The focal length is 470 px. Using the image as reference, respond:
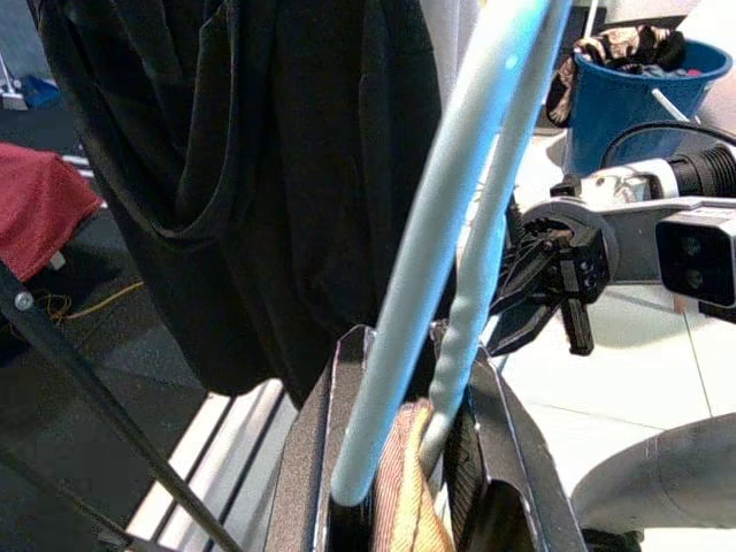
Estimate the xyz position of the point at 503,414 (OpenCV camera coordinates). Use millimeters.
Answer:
(20, 22, 72)

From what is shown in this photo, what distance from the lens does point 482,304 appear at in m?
0.073

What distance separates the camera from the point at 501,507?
0.212ft

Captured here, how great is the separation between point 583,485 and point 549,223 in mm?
357

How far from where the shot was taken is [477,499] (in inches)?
2.60

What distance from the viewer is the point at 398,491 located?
71 mm

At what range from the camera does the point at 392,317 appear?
5.6 cm

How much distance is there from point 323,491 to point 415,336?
2.6 centimetres

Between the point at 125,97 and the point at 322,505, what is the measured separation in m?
0.405

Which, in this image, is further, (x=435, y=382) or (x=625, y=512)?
(x=625, y=512)

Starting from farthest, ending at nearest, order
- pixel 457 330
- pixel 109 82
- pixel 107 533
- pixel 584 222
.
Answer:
pixel 107 533
pixel 109 82
pixel 584 222
pixel 457 330

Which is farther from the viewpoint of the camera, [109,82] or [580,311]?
[109,82]

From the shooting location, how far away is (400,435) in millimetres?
77

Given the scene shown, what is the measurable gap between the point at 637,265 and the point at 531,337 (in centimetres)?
7.3

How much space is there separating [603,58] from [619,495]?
0.920 meters

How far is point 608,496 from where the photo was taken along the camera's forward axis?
45.0 centimetres

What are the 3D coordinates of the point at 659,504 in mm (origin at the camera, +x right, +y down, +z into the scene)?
(249, 199, 403)

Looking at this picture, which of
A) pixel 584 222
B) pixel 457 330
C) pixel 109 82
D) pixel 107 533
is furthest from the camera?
pixel 107 533

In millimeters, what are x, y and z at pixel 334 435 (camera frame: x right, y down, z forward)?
(-6, 24, 70)

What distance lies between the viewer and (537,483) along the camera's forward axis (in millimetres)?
64

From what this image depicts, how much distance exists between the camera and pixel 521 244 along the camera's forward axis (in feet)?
0.874

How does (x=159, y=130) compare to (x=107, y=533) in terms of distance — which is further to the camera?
(x=107, y=533)

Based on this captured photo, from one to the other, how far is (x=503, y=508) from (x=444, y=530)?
12 millimetres
